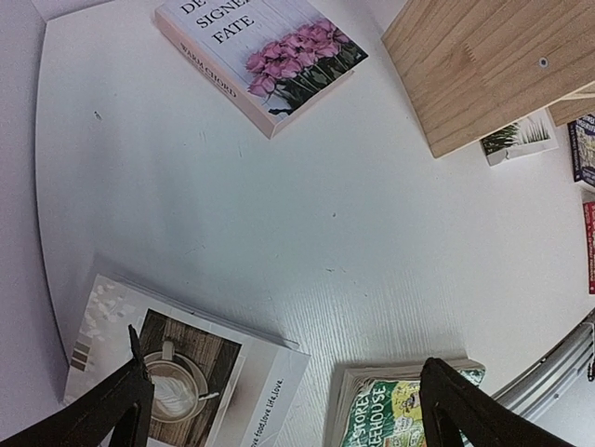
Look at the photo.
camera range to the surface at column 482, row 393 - 66 millimeters
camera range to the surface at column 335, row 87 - 361 millimeters
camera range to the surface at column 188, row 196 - 327 millimeters
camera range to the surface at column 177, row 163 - 328 millimeters
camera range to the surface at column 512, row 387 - 379 millimeters
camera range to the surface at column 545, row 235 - 428 millimeters
